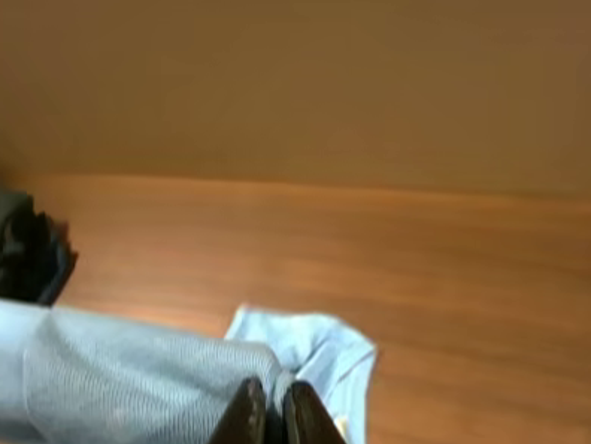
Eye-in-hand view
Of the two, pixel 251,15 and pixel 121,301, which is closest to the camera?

Pixel 251,15

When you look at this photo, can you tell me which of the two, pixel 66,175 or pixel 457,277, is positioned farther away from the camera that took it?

Pixel 66,175

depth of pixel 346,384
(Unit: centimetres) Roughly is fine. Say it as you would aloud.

Fifty-four centimetres

